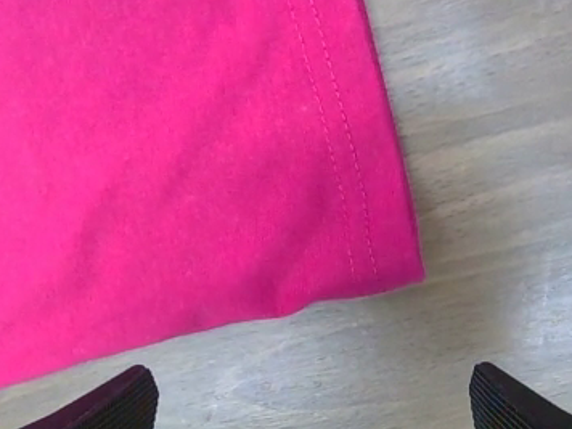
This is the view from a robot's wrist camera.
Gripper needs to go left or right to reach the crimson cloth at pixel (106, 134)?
left
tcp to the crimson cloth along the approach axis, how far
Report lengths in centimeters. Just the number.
9.0
